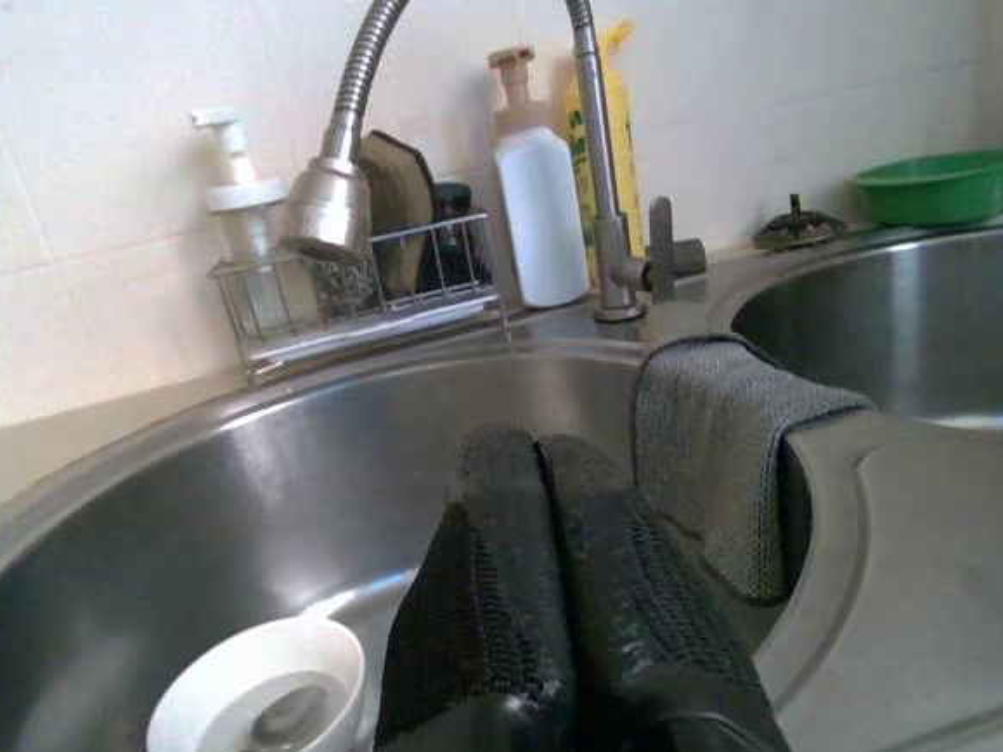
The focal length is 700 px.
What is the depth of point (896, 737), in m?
0.145
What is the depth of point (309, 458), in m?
0.462
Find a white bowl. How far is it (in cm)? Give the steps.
Location: (257, 704)
Endpoints: (155, 708), (362, 708)
Size in pixels = 362 − 155 = 207 px
Real size ≈ 10.7 cm
Distance = focal length × real size ÷ size in pixels = 700 × 10.7 ÷ 207 = 36.2 cm
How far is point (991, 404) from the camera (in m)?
0.541
